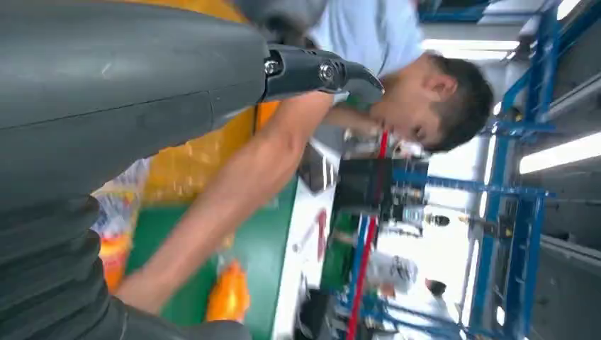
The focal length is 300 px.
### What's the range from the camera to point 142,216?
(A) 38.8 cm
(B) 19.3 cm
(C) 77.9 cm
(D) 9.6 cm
A

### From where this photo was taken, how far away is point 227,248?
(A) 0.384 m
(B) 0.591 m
B

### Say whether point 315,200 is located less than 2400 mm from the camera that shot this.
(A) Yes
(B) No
A

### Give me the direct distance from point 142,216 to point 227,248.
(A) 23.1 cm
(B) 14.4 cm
A

